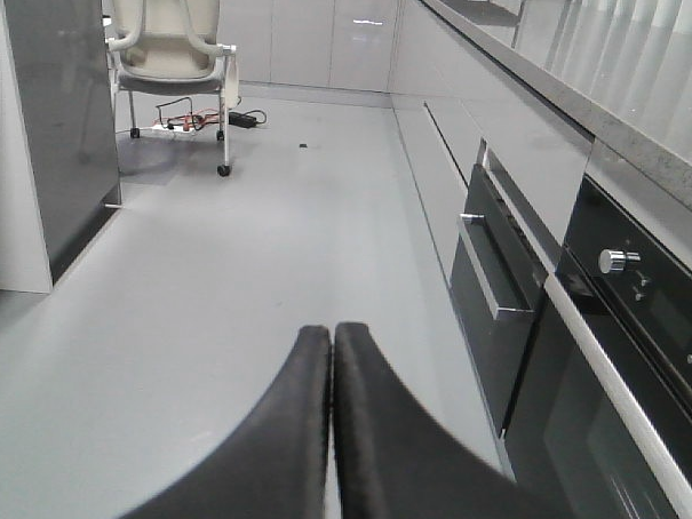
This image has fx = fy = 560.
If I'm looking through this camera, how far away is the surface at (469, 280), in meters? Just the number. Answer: 1.50
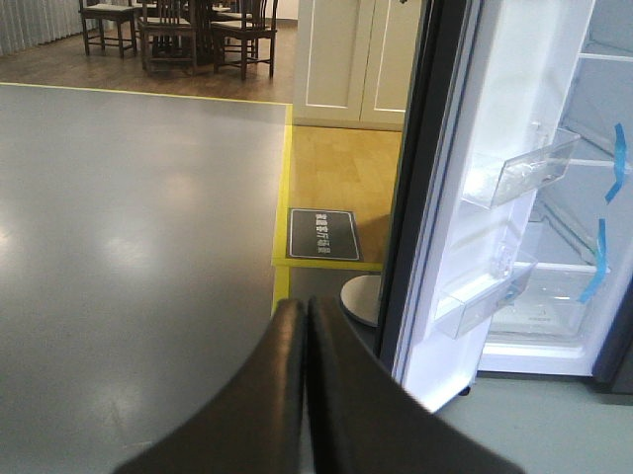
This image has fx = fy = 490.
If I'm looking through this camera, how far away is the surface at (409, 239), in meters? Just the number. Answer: 0.86
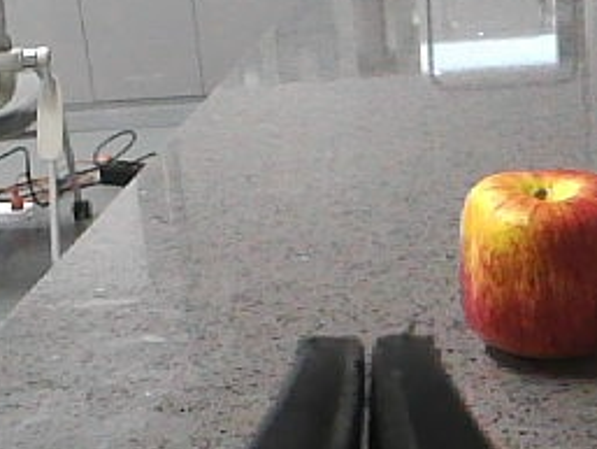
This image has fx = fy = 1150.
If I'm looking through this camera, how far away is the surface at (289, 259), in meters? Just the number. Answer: 0.56
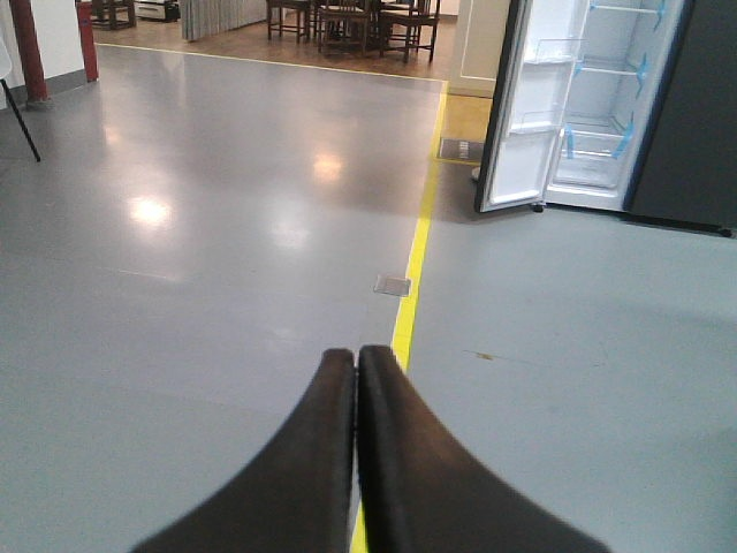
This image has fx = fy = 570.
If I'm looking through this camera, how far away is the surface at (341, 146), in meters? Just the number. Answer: 3.32
